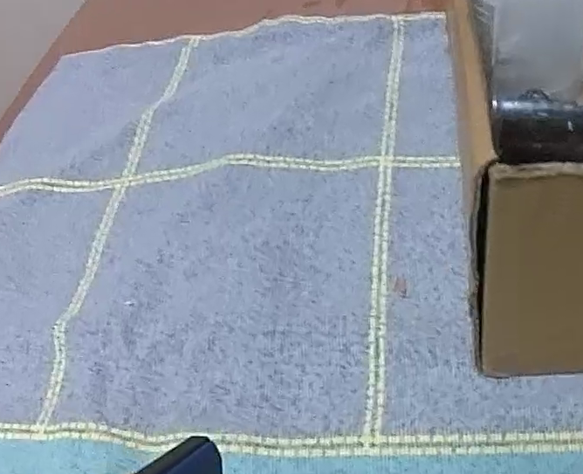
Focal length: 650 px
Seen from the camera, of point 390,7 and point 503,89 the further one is point 390,7.
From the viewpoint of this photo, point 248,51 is 427 mm away.
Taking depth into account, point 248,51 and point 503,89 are 188 mm apart.
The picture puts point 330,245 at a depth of 297 mm.
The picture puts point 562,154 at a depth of 272 mm.
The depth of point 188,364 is 268 mm.
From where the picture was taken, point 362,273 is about 283 mm away.
